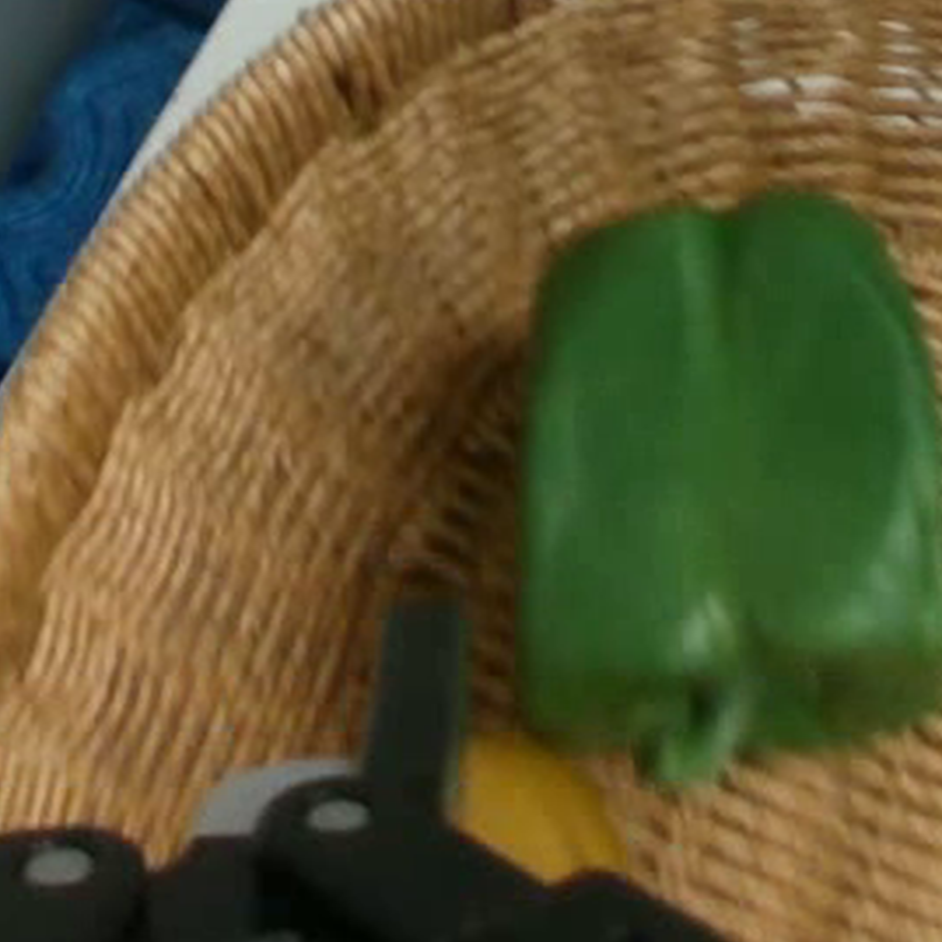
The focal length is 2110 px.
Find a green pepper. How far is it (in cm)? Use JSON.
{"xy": [737, 474], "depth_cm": 29.0}
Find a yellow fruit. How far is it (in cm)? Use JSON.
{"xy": [506, 814], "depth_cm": 29.0}
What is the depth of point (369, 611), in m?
0.346
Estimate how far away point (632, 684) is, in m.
0.284
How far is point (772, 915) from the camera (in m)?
0.334
